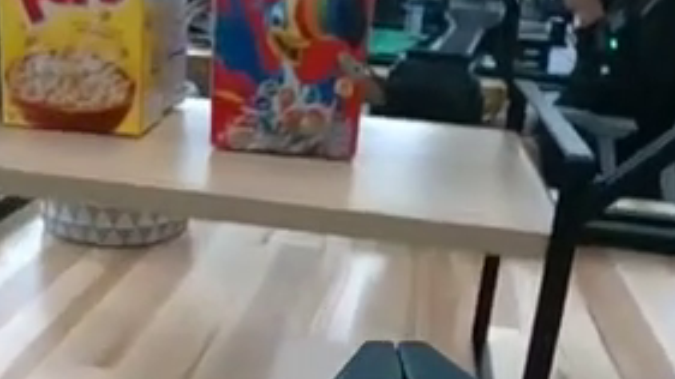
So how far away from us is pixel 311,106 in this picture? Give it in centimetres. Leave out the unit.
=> 39.2
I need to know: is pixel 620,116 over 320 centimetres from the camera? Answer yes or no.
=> No
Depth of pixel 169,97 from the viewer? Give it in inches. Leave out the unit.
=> 17.8
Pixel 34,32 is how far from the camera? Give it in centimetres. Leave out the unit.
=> 38.9
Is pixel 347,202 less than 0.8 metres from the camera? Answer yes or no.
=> Yes
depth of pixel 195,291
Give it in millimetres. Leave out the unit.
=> 583
